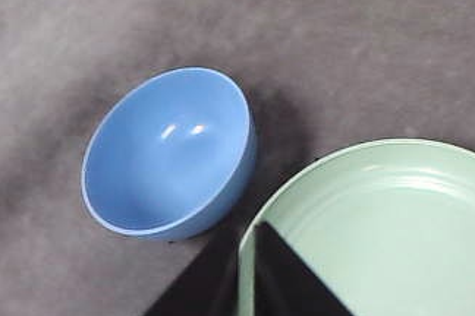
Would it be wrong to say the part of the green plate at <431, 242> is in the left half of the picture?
Yes
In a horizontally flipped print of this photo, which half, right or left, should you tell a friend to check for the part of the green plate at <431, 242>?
Left
